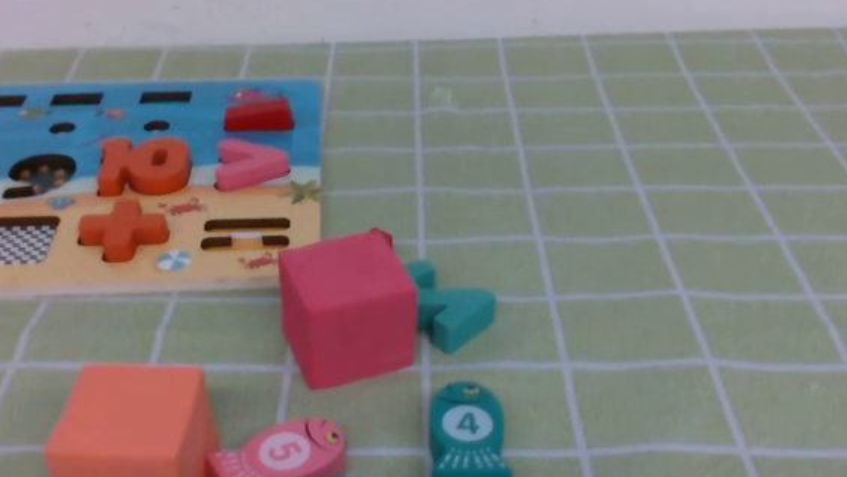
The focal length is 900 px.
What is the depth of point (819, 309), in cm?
34.1
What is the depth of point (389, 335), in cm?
30.7
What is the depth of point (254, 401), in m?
0.32
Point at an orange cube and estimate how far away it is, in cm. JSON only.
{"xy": [134, 438], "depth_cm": 25.5}
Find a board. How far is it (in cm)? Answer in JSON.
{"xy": [0, 161], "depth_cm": 43.8}
